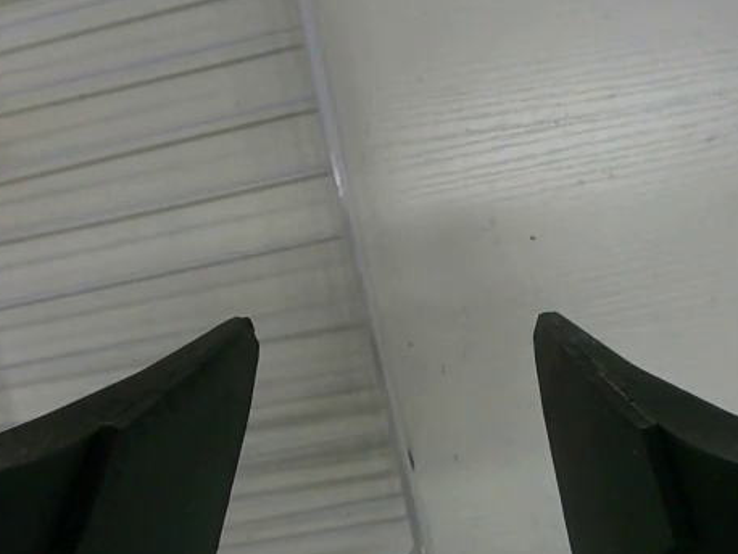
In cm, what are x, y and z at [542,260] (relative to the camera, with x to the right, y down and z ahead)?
(8.0, -0.8, 28.9)

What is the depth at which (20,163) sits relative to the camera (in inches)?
12.46

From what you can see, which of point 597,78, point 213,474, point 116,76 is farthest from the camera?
point 116,76

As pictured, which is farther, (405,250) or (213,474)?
(405,250)

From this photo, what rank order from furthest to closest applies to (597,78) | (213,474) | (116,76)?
1. (116,76)
2. (597,78)
3. (213,474)

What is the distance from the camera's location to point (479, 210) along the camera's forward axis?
29.0cm

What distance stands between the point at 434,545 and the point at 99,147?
0.823 feet

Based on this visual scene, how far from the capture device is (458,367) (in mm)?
300

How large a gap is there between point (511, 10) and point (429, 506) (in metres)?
0.236

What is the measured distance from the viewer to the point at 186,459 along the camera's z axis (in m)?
0.108

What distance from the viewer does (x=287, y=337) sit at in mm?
310

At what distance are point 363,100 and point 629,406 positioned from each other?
0.755ft

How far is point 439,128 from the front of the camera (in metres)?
0.288

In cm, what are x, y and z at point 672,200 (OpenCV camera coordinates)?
(13.8, -3.5, 27.8)

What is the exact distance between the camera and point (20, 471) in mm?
68

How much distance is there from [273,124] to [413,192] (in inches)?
2.87

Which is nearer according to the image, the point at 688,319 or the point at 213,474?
the point at 213,474

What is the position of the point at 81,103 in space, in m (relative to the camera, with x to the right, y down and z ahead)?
(-0.137, -0.083, 0.309)

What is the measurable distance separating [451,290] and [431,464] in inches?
3.34

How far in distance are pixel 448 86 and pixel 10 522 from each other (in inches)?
10.12

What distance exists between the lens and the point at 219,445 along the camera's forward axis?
127 millimetres

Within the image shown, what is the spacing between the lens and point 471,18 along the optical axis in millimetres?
281
